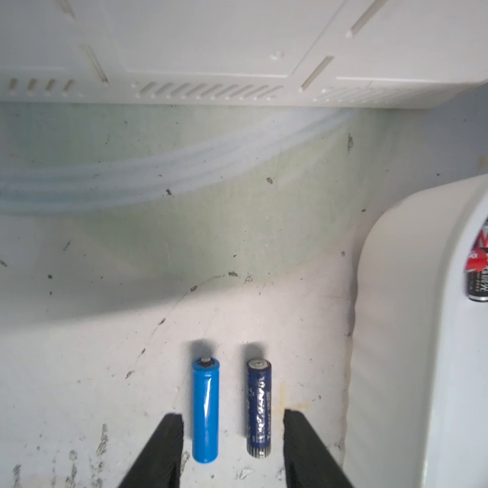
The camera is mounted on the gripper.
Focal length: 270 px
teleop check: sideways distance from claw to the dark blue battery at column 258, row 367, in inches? 0.5 in to the right
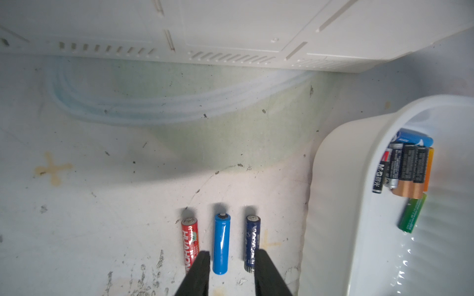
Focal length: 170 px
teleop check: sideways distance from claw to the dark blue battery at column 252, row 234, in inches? 0.7 in to the right
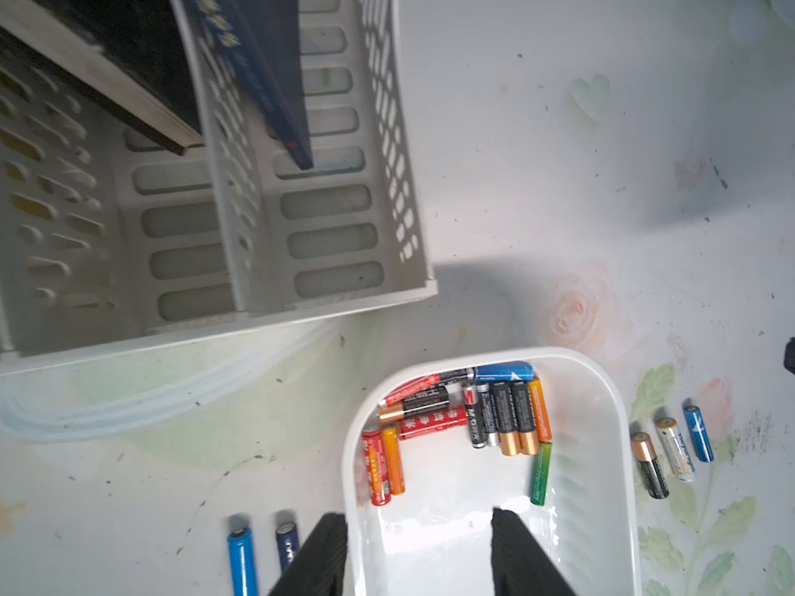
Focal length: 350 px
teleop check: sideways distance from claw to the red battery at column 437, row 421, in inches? 0.5 in to the right
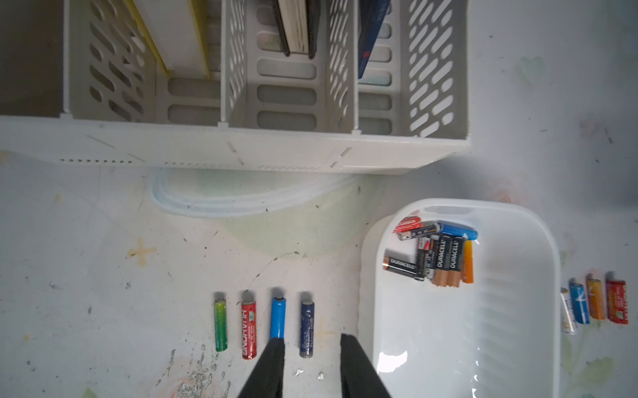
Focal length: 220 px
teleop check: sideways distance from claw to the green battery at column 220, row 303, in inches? 3.4 in to the left
